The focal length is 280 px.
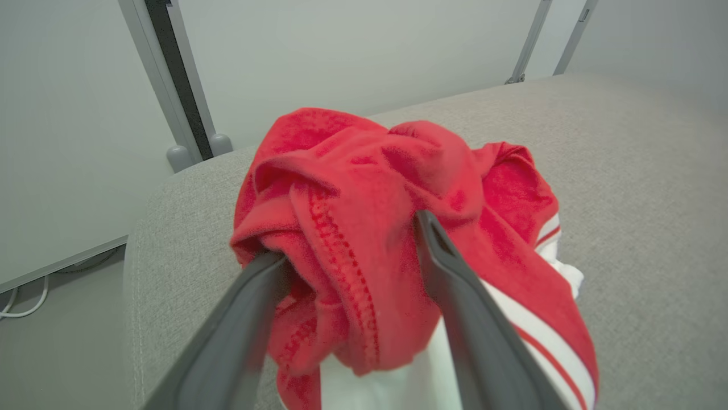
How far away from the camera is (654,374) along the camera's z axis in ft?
0.510

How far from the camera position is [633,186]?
282 millimetres

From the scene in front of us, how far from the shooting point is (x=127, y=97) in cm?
43.9

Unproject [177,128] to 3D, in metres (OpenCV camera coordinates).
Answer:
(-0.348, -0.140, 0.516)

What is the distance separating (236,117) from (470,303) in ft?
1.998

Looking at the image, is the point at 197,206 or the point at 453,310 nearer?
the point at 453,310

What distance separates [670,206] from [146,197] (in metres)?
0.797

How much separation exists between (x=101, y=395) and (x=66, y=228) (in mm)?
302

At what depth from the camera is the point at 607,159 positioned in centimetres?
31.6

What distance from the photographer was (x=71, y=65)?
14.72 inches

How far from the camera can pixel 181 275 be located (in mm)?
209

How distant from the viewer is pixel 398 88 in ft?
2.503

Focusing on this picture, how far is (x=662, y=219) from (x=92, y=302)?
900 millimetres

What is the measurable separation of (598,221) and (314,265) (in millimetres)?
277

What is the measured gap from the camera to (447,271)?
3.04 inches

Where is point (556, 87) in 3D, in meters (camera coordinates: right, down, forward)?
(0.371, -0.221, 0.516)

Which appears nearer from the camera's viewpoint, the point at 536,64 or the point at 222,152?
the point at 222,152

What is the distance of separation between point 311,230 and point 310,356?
4.4cm

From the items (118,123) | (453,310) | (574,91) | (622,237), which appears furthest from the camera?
(574,91)

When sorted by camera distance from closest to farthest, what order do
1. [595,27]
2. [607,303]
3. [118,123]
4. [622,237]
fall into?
1. [607,303]
2. [622,237]
3. [118,123]
4. [595,27]

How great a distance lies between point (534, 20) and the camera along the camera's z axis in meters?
0.902

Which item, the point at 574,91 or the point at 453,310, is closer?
the point at 453,310

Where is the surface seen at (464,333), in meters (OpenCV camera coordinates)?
(0.024, 0.031, 0.065)
